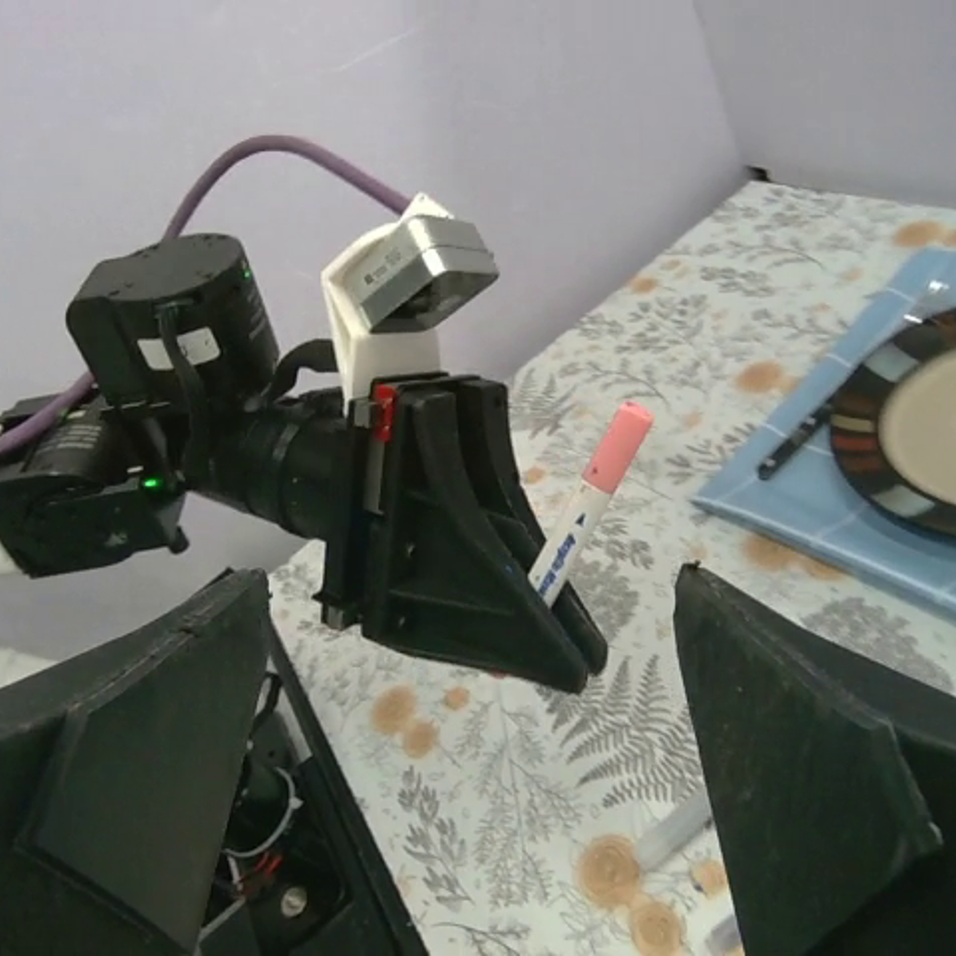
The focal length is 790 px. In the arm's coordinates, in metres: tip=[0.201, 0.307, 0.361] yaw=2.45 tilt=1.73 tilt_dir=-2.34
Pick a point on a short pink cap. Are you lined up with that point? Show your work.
Short pink cap: pixel (632, 419)
Spot straight below the gripper: below the picture
Gap right in the picture ≈ 0.028 m
Gap up in the picture ≈ 0.105 m
Picture right, in the arm's axes = (cos(yaw), sin(yaw)) = (cos(2.45), sin(2.45)) = (-0.770, 0.638)
Picture up, in the arm's axes = (-sin(yaw), cos(yaw)) = (-0.638, -0.770)
Move = gap right × picture right + gap up × picture up = 0.028 × (-0.770, 0.638) + 0.105 × (-0.638, -0.770) = (-0.089, -0.063) m
New position = tip + move = (0.201, 0.307) + (-0.089, -0.063) = (0.112, 0.244) m
Length of the move = √((-0.089)² + (-0.063)²) = 0.109 m
Lined up (within 0.02 m)? 0.109 ≥ 0.02, so no
